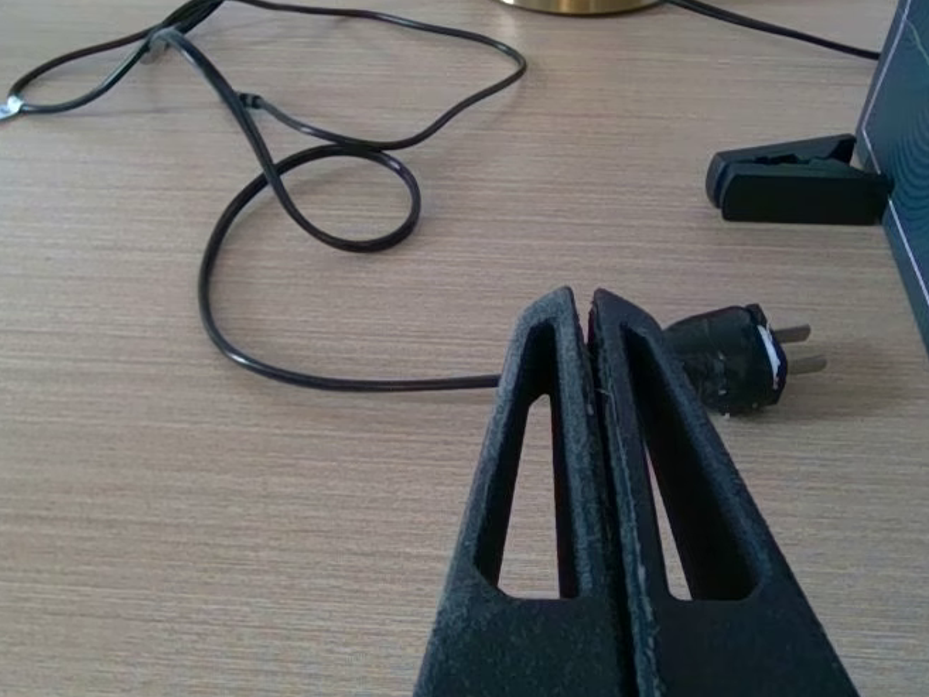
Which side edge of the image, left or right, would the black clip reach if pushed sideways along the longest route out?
left
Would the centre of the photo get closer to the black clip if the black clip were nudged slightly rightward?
no
